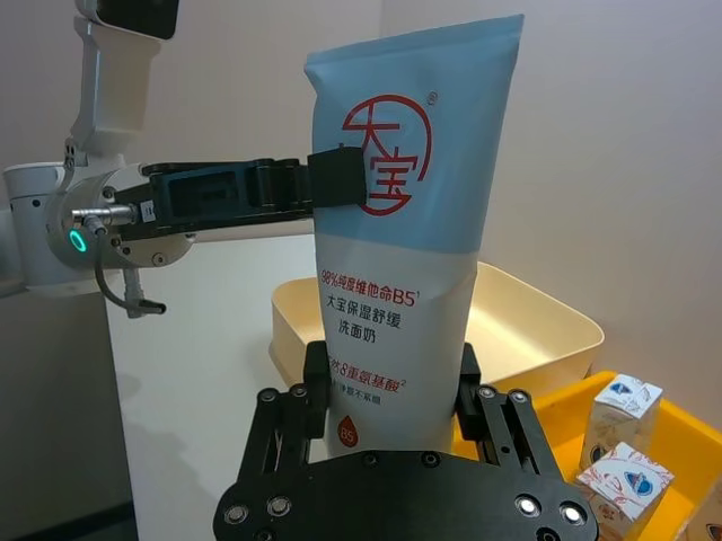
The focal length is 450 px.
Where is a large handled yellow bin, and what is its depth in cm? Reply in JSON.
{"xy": [685, 445], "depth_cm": 39.1}
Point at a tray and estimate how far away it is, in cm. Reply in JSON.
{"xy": [535, 344], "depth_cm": 59.3}
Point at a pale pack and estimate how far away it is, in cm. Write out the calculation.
Position in the image: (625, 408)
Endpoints: (589, 418), (651, 435)
Size in the image = sqrt((651 - 589)^2 + (435 - 418)^2) = 64 px
True size: about 5.2 cm
Depth = focal length * true size / size in the image = 450 * 5.2 / 64 = 36.6 cm
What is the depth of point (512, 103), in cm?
60.1
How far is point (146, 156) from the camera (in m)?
0.756
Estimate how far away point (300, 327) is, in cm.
55.8
